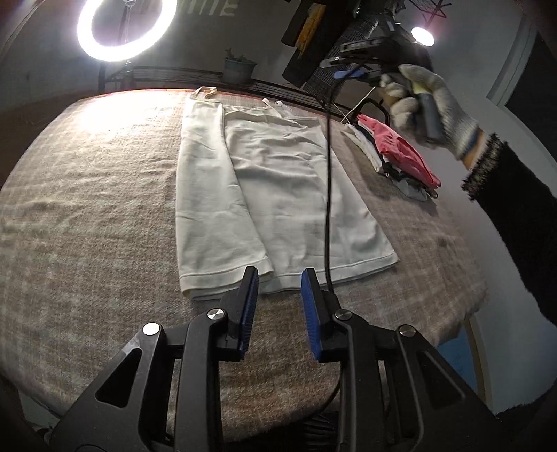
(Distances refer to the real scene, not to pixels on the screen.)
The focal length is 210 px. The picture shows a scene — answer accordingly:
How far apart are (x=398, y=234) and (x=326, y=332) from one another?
12.85 inches

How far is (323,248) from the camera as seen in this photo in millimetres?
256

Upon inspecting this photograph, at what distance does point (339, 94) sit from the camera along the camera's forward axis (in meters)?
1.48

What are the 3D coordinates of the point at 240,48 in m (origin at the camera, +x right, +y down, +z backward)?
(-0.254, -1.130, -1.059)

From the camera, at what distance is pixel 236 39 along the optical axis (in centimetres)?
99.3

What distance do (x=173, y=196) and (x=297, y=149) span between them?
240mm

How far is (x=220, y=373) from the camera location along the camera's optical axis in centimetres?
13.7

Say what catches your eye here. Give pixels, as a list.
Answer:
- plaid blanket [87, 195]

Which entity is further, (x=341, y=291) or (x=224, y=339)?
(x=341, y=291)

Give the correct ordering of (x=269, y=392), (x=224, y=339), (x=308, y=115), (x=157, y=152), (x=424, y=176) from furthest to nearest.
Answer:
1. (x=308, y=115)
2. (x=424, y=176)
3. (x=157, y=152)
4. (x=269, y=392)
5. (x=224, y=339)

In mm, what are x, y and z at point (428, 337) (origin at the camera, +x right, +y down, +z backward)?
(214, 169, -217)

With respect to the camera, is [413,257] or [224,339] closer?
[224,339]

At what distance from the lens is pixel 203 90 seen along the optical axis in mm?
461

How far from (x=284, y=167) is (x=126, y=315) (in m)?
0.29

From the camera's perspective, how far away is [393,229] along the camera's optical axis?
1.113 ft

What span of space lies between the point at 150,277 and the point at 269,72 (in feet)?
5.02

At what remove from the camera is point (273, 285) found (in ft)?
0.68

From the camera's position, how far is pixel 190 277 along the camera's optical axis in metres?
0.18
